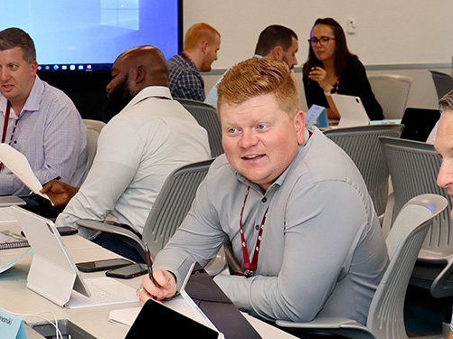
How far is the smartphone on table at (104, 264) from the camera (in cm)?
261.1
